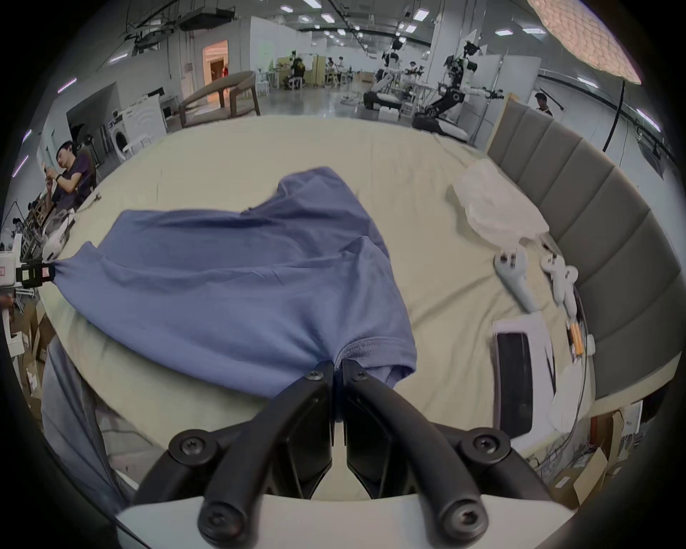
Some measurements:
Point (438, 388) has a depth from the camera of 19.3 cm.
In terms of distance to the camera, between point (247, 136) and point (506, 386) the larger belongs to point (247, 136).
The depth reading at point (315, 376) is 8.5 cm.
